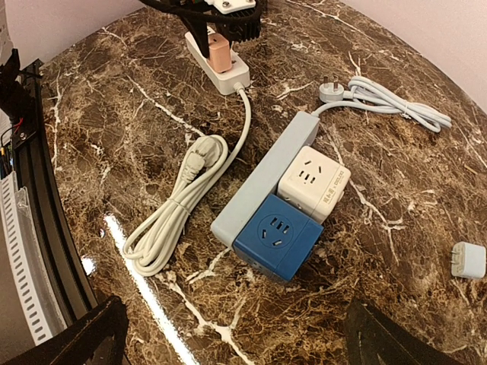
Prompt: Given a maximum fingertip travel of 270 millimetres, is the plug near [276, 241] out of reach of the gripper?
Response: no

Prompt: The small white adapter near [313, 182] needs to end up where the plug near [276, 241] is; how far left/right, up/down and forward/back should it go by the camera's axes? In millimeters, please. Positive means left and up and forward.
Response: 39, -50, -23

